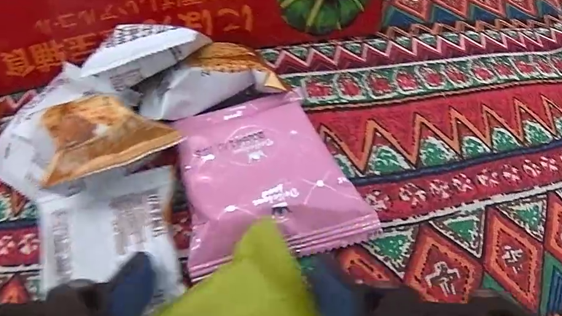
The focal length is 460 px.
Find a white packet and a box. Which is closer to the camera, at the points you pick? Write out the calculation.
White packet: at (134, 52), depth: about 20.4 cm
Box: at (5, 44), depth: about 23.9 cm
Compare the depths: 20.4 < 23.9
Answer: white packet
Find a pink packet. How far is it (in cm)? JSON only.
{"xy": [250, 160], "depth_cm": 18.8}
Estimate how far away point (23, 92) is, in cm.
26.9
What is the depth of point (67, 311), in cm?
7.9
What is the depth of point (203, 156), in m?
0.192
